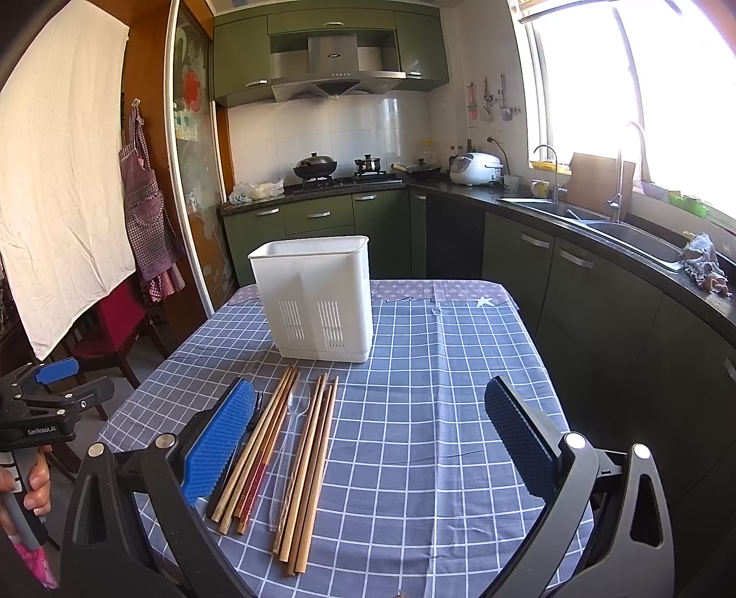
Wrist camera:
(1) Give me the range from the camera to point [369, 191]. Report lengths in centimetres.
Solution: 177.8 centimetres.
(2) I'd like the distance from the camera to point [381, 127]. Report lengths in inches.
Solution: 80.6 inches.
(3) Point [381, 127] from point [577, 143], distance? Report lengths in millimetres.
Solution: 1576 millimetres.
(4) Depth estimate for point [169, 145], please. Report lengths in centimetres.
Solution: 89.7 centimetres.
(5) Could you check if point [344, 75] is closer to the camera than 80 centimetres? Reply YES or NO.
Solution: NO.
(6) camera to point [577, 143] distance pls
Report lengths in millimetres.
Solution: 990 millimetres.
